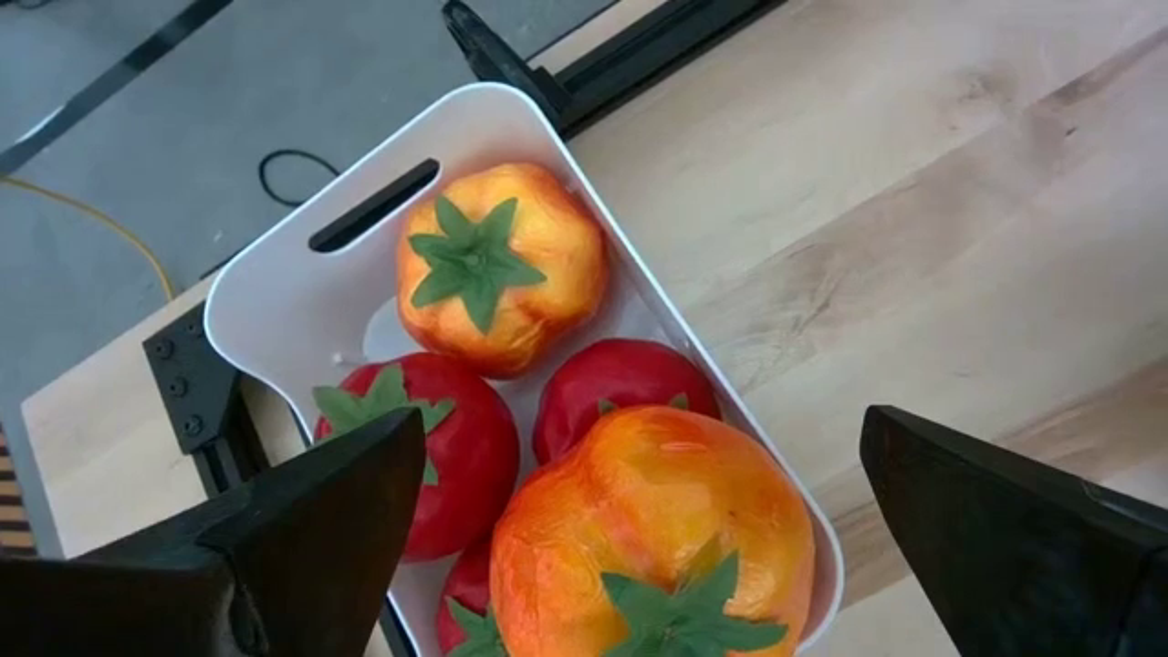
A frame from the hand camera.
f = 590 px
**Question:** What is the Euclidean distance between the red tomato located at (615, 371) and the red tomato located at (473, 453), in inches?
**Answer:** 2.0in

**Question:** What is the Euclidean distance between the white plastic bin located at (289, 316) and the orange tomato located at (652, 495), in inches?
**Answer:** 6.6in

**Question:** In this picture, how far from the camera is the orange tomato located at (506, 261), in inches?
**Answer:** 7.7in

